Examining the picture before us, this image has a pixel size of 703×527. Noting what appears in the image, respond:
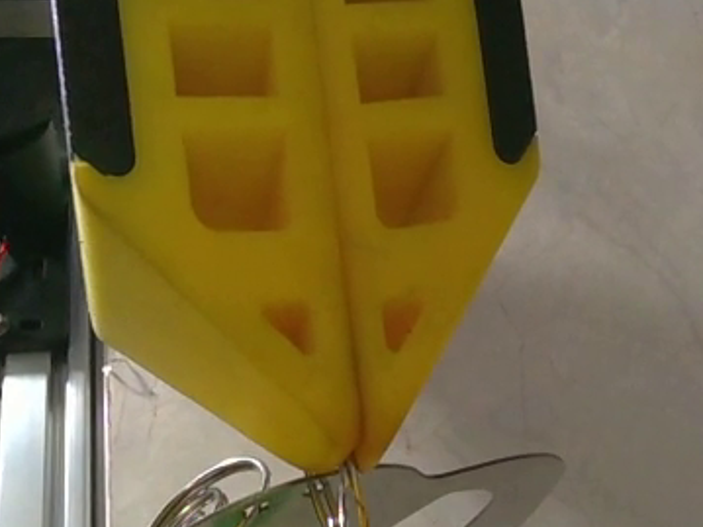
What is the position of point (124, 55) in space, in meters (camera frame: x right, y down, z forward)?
(-0.023, -0.021, 0.078)

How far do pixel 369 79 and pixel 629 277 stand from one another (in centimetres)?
44.3

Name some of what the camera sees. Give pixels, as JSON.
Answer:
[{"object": "keyring", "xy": [343, 508]}, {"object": "flat silvery key blade", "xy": [467, 504]}]

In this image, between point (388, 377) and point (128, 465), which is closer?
point (388, 377)

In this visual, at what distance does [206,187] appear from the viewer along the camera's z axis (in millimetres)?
83

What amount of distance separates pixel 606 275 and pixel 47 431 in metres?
0.342

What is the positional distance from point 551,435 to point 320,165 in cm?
36.3

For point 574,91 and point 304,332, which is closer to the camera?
point 304,332

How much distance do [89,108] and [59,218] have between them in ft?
1.192

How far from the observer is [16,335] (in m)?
0.378

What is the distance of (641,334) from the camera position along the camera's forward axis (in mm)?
470

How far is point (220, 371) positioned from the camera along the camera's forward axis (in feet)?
0.262

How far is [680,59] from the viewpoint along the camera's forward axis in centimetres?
66.0

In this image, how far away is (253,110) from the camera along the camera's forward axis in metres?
0.081

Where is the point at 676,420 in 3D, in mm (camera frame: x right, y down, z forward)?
(184, 89, 436)

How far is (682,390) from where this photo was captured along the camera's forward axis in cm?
45.0

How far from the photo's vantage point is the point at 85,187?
0.074m
